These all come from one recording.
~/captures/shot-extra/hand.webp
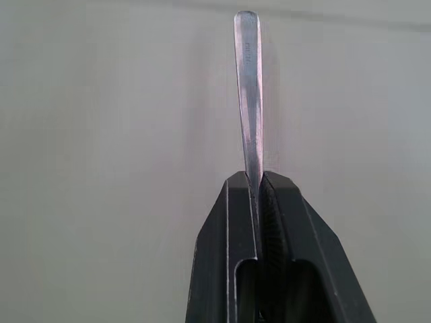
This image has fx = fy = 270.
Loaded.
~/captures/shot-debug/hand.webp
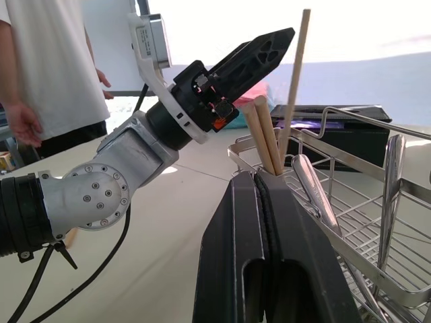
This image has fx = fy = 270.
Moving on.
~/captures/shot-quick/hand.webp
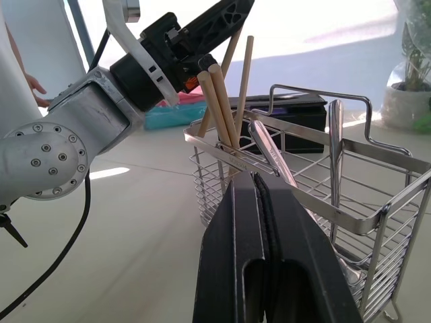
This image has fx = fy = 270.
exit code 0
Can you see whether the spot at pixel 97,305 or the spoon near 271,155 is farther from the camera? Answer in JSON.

{"result": "spot at pixel 97,305"}

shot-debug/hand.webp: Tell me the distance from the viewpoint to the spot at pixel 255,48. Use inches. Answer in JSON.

{"result_in": 7.9}

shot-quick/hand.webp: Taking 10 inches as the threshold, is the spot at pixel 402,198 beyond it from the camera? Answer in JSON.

{"result": false}

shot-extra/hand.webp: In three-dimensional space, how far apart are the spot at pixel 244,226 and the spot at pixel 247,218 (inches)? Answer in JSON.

{"result_in": 0.1}

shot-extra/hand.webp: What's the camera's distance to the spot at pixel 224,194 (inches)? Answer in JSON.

{"result_in": 2.9}

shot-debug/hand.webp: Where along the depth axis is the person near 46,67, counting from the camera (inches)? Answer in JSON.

{"result_in": 36.9}

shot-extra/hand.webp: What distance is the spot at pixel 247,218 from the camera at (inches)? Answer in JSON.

{"result_in": 2.6}

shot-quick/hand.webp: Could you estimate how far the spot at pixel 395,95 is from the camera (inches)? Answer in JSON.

{"result_in": 20.3}

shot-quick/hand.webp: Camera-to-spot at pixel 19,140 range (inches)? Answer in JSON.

{"result_in": 7.2}

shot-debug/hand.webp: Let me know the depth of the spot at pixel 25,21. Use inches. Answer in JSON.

{"result_in": 34.9}

